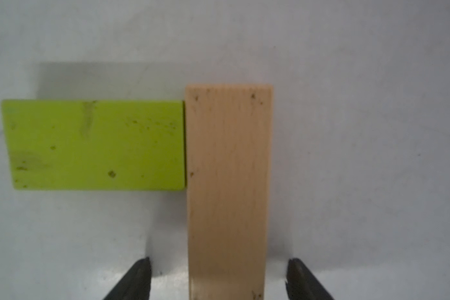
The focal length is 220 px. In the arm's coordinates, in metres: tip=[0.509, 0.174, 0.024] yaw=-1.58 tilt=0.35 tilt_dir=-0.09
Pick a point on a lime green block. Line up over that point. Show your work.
Lime green block: pixel (76, 144)
Going straight down, the gripper lands at: (220, 270)
Offset right in the picture ≈ -0.048 m
Offset up in the picture ≈ 0.053 m
Picture right, in the arm's axes = (cos(yaw), sin(yaw)) = (cos(-1.58), sin(-1.58)) = (-0.009, -1.000)
Picture up, in the arm's axes = (-sin(yaw), cos(yaw)) = (1.000, -0.009)
Move = offset right * picture right + offset up * picture up = -0.048 * (-0.009, -1.000) + 0.053 * (1.000, -0.009) = (0.053, 0.048) m
Target = tip + move = (0.509, 0.174) + (0.053, 0.048) = (0.562, 0.222) m
Distance to move = sqrt(0.053^2 + 0.048^2) = 0.072 m
Lined up already (within 0.02 m)? 0.072 >= 0.02, so no
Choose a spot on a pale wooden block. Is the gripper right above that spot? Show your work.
Pale wooden block: pixel (228, 110)
Going straight down, the gripper lands at: (220, 270)
Offset right in the picture ≈ 0.001 m
Offset up in the picture ≈ 0.064 m
Picture right, in the arm's axes = (cos(yaw), sin(yaw)) = (cos(-1.58), sin(-1.58)) = (-0.009, -1.000)
Picture up, in the arm's axes = (-sin(yaw), cos(yaw)) = (1.000, -0.009)
Move = offset right * picture right + offset up * picture up = 0.001 * (-0.009, -1.000) + 0.064 * (1.000, -0.009) = (0.064, -0.002) m
Target = tip + move = (0.509, 0.174) + (0.064, -0.002) = (0.573, 0.172) m
Distance to move = sqrt(0.064^2 + (-0.002)^2) = 0.064 m
Lined up (within 0.02 m)? 0.064 >= 0.02, so no
